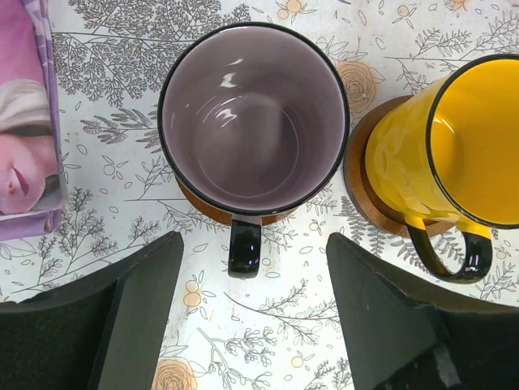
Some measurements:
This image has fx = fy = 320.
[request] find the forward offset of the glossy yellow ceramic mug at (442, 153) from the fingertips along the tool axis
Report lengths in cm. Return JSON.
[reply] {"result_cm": 9.8}
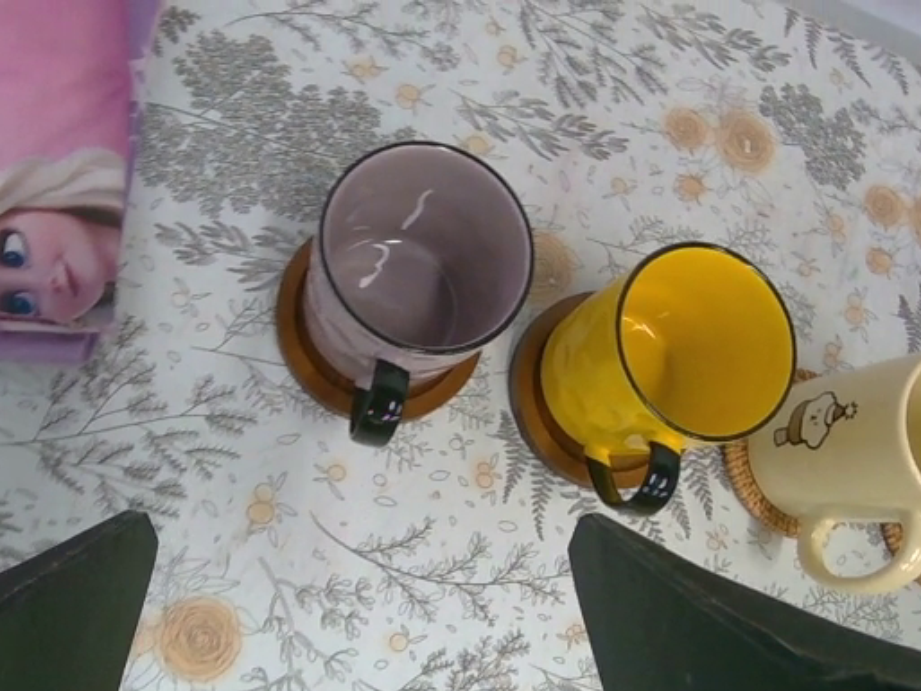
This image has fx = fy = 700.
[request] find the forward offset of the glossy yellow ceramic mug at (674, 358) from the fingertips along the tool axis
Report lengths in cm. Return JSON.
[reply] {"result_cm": 19.2}
